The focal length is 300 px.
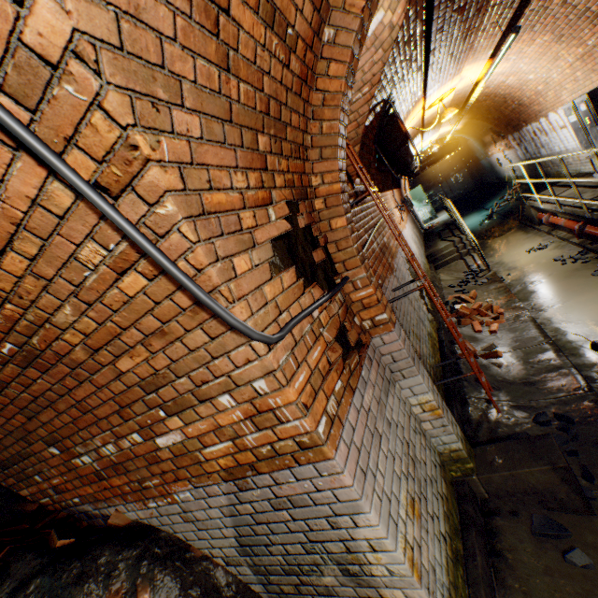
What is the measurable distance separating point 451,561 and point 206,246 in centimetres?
261

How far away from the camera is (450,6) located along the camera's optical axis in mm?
3484

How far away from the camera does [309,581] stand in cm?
198

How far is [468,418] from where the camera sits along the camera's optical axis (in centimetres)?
366

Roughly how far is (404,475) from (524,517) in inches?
57.0

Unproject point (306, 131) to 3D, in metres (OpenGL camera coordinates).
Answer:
(0.05, 1.21, -2.17)

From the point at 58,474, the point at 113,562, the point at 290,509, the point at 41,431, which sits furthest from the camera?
the point at 58,474

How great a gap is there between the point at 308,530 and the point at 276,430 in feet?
2.49

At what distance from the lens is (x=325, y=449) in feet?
4.92

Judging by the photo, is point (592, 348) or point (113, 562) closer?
point (113, 562)

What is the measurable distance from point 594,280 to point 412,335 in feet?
14.0

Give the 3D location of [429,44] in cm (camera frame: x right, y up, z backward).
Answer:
(183, 357, -419)

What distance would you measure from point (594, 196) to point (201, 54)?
8482mm

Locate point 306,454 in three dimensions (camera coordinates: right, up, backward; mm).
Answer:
(41, -810, -1557)

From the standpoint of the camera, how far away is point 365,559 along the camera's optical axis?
1704 millimetres

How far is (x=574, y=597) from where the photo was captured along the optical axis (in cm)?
203

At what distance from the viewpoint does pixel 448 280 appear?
8.69m

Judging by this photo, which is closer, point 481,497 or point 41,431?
point 41,431

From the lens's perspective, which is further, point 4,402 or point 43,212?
point 4,402

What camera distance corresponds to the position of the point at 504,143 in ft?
43.0

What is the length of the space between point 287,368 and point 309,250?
0.96 m

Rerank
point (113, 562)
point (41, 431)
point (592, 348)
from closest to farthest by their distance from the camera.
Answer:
point (113, 562)
point (41, 431)
point (592, 348)

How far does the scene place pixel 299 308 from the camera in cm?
177
